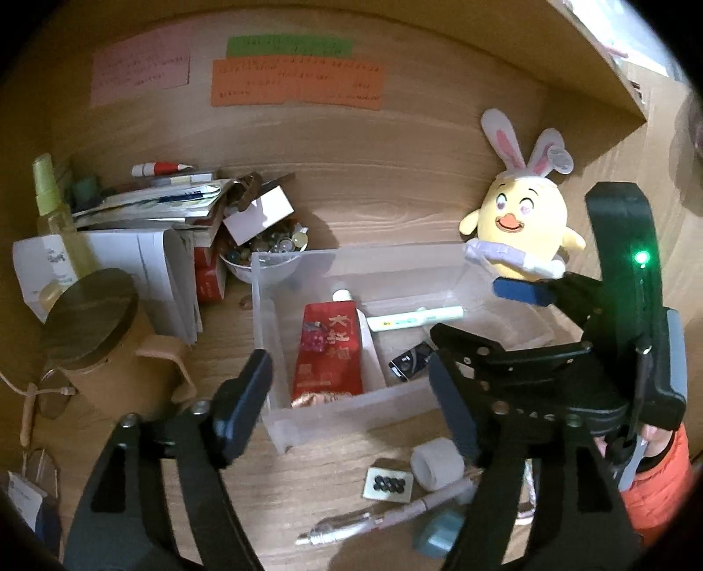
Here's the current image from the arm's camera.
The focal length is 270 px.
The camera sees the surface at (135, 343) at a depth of 0.127 metres.
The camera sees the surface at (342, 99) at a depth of 0.276 metres.
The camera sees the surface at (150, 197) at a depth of 0.191 metres.
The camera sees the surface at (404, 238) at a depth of 0.439 metres.
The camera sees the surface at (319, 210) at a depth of 0.366 metres.
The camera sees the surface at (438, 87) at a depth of 0.288 metres.
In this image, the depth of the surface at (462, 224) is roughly 0.441 metres.
